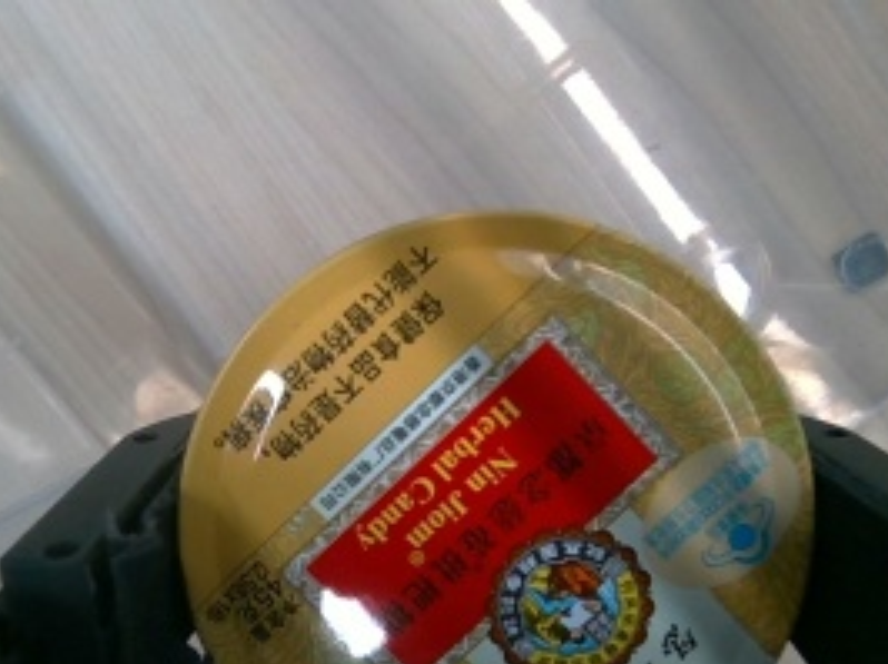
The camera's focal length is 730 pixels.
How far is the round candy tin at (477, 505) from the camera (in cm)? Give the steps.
Physical span ≈ 6.3 cm
Opposite edges: (181, 505), (809, 505)
Span in pixels = 809 − 181 = 628 px
Depth = focal length × physical span / span in pixels = 730 × 6.3 / 628 = 7.3 cm
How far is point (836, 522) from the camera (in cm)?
7.6
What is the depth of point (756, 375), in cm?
7.1
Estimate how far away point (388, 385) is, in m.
0.068
